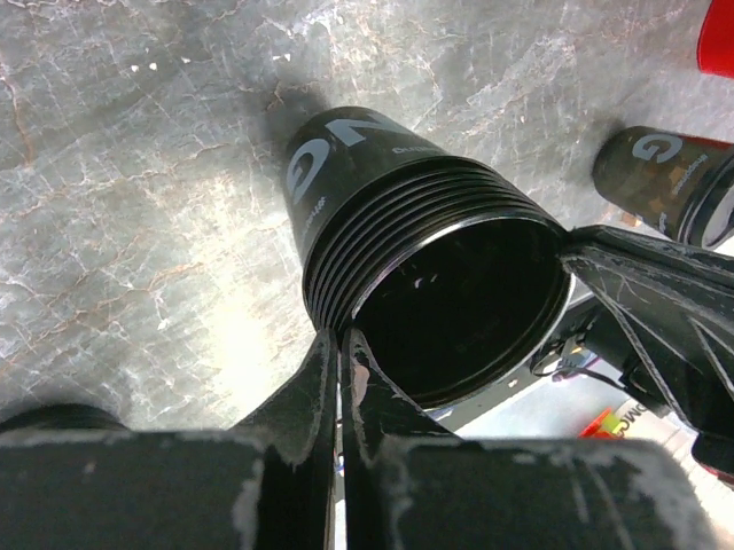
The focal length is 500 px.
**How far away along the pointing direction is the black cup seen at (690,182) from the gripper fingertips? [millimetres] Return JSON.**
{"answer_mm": 192}

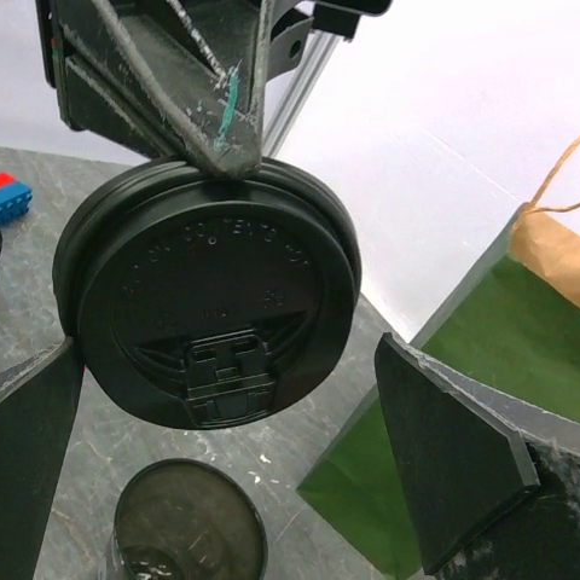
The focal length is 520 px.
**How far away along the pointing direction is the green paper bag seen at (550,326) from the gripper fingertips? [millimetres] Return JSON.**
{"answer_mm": 98}

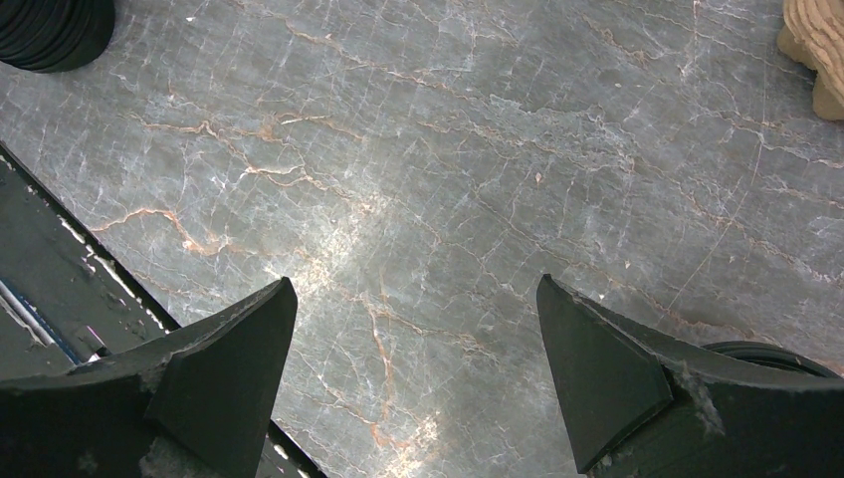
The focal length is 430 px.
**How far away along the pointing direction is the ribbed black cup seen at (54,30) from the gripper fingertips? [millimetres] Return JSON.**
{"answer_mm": 198}

